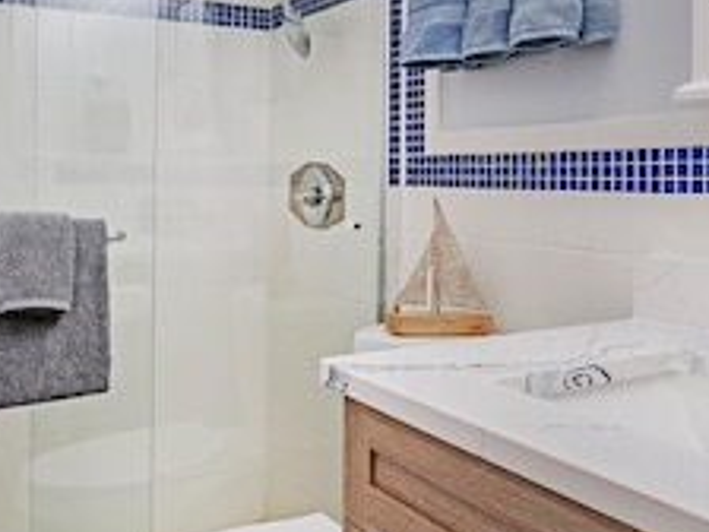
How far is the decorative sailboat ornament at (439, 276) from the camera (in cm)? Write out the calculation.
Edge pixels: (435, 198), (435, 338)
Actual size ≈ 28.7 cm
Apparent size = 338 − 198 = 140 px
Focal length ≈ 860 px
Distance = focal length × actual size / apparent size = 860 × 28.7 / 140 = 176.3 cm
